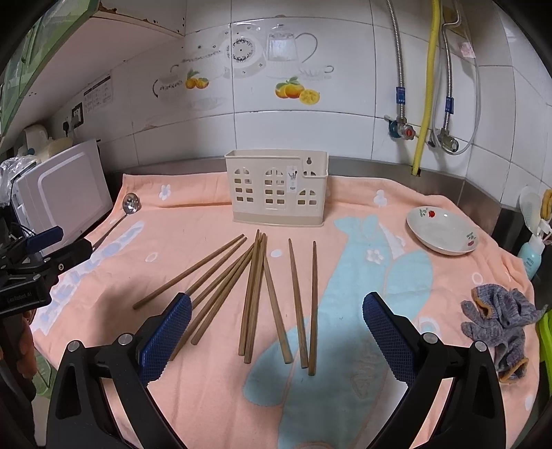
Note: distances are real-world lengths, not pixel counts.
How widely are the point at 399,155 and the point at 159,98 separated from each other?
0.636 m

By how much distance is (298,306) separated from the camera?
0.259 m

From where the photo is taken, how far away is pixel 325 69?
1.154 feet

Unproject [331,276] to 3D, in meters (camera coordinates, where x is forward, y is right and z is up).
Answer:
(0.306, 0.083, -0.062)

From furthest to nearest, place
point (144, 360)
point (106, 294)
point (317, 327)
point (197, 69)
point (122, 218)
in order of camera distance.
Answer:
point (122, 218), point (197, 69), point (106, 294), point (317, 327), point (144, 360)

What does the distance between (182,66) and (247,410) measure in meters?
0.654

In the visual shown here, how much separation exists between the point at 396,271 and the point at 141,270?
432mm

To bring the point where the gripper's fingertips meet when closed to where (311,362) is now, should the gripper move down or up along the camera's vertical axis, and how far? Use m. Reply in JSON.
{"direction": "down", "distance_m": 0.099}

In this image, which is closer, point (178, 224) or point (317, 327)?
point (317, 327)

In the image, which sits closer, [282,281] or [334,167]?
[282,281]

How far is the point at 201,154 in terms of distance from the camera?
0.499 metres

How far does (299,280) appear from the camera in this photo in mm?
303

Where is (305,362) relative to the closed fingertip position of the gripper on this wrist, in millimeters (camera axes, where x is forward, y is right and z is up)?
(66, 31, -99)

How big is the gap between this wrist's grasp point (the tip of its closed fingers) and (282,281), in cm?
17.6

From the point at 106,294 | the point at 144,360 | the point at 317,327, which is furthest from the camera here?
the point at 106,294

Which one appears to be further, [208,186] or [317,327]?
[208,186]

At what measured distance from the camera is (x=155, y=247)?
0.374 m

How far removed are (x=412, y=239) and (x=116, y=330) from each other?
540 millimetres

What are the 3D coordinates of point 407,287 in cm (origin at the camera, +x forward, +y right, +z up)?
(26.9, 20.0, -8.0)

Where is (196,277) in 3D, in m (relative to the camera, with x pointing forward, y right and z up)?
(0.309, -0.122, -0.066)

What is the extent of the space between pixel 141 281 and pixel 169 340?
0.923ft

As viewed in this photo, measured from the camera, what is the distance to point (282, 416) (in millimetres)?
146

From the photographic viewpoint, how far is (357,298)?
0.875ft

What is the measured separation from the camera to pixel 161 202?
0.520 meters

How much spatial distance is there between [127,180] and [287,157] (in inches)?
19.12

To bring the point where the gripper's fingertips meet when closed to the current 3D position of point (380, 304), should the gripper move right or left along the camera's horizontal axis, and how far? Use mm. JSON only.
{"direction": "right", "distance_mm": 49}

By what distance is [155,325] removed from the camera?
72 millimetres
